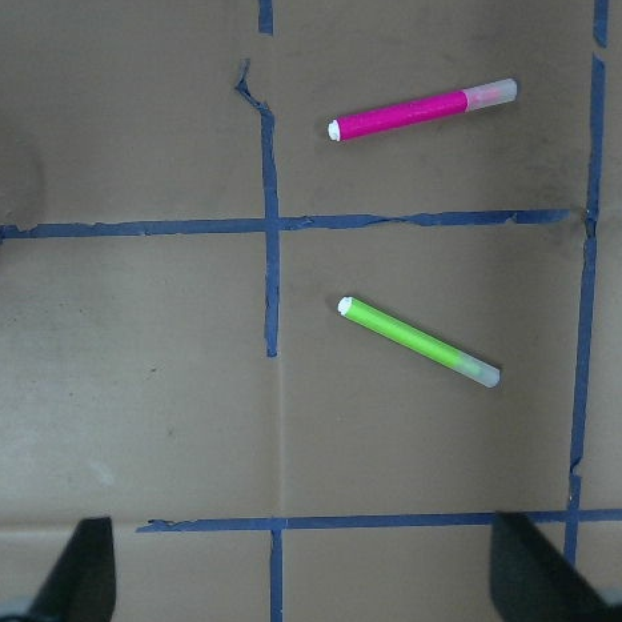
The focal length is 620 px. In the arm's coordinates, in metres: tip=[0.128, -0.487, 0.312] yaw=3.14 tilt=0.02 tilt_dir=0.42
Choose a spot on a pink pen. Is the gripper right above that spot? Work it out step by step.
Pink pen: pixel (397, 116)
Where the gripper would land: (275, 342)
Gap right in the image: about 0.088 m
Gap up in the image: about 0.164 m
Image right, in the arm's axes = (cos(yaw), sin(yaw)) = (cos(3.14), sin(3.14)) = (-1.000, 0.002)
Image up, in the arm's axes = (-sin(yaw), cos(yaw)) = (-0.002, -1.000)
Move = gap right * image right + gap up * image up = 0.088 * (-1.000, 0.002) + 0.164 * (-0.002, -1.000) = (-0.088, -0.164) m
Goal = tip + move = (0.128, -0.487) + (-0.088, -0.164) = (0.040, -0.651) m
Distance to move = sqrt((-0.088)^2 + (-0.164)^2) = 0.186 m
Lined up (within 0.02 m)? 0.186 >= 0.02, so no
